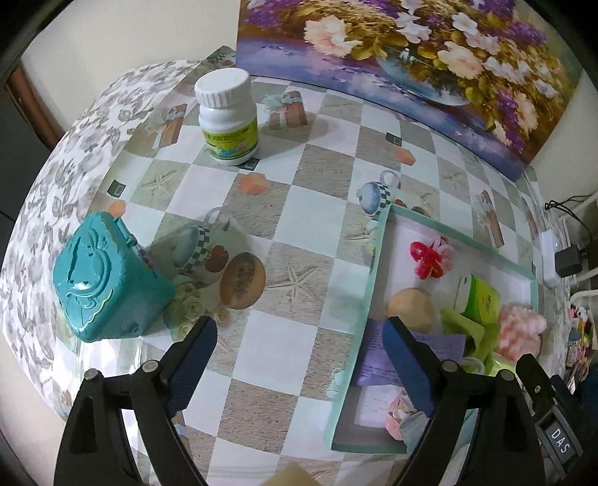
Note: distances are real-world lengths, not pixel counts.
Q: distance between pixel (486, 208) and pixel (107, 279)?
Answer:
about 0.447 meters
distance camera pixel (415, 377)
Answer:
about 0.071 meters
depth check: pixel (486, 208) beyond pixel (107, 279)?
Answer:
yes
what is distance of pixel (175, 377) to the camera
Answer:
about 0.065 meters
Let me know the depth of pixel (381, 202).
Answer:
about 0.242 meters
